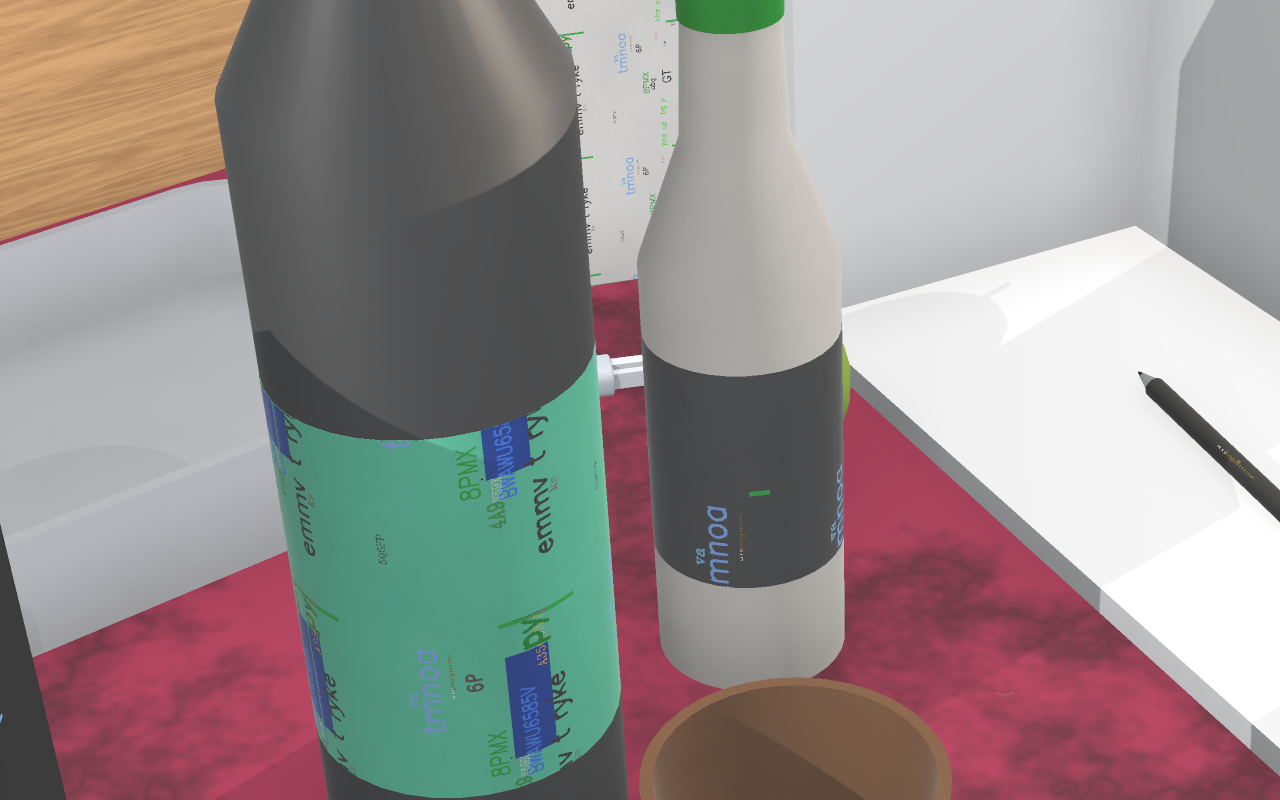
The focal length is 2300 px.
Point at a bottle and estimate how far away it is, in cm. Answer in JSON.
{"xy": [742, 368], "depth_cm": 65.9}
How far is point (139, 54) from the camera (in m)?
1.022
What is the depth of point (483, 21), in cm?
53.2
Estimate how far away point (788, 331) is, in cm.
65.6
